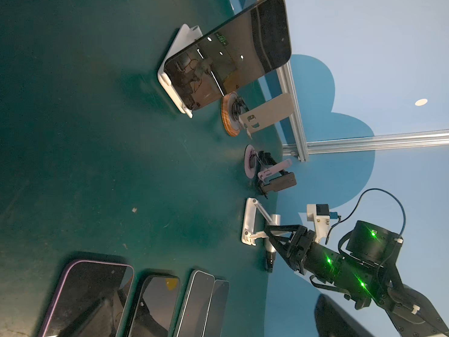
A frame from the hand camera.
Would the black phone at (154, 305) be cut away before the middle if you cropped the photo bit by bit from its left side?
yes
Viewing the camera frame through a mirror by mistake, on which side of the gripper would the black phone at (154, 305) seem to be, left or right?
right
